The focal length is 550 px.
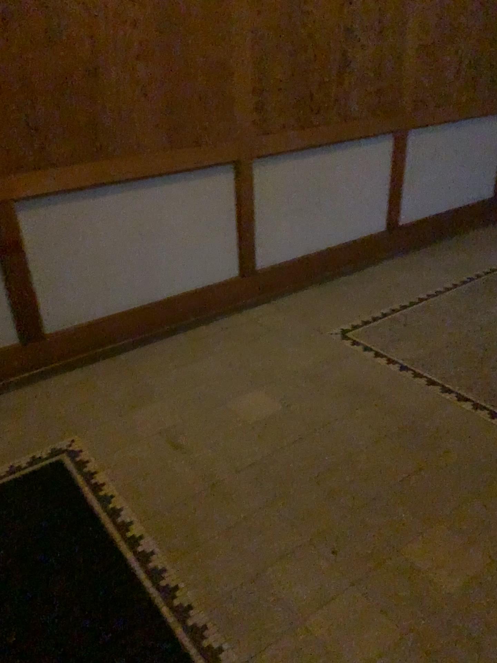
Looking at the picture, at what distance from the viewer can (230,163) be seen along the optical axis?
294 centimetres

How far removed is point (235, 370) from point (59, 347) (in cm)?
88

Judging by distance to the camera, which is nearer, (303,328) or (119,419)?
(119,419)

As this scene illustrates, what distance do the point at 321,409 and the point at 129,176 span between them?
1.41 metres

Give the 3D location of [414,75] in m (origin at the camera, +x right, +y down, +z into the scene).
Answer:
(1.05, -1.56, 3.47)

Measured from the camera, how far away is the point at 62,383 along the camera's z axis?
8.81 feet

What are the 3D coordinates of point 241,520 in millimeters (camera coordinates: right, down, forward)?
(-23, 669, 1886)

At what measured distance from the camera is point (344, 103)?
127 inches

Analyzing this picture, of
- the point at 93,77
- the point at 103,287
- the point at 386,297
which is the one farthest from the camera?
the point at 386,297

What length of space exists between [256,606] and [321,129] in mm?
2548

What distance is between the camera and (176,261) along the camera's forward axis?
2.99m

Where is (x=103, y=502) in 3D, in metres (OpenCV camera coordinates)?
(-0.51, 0.63, 1.97)

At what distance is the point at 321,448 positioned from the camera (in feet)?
7.23

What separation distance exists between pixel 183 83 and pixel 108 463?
69.1 inches

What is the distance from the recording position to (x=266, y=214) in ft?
10.6

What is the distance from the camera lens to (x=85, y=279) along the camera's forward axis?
272cm

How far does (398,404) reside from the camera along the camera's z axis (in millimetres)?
2449

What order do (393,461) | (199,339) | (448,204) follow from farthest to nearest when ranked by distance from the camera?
(448,204), (199,339), (393,461)

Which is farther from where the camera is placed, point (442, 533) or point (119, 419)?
point (119, 419)

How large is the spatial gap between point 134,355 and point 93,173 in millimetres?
933

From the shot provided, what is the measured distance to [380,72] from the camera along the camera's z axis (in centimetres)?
330

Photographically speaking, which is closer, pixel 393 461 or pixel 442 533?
pixel 442 533

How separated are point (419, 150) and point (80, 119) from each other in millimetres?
2391
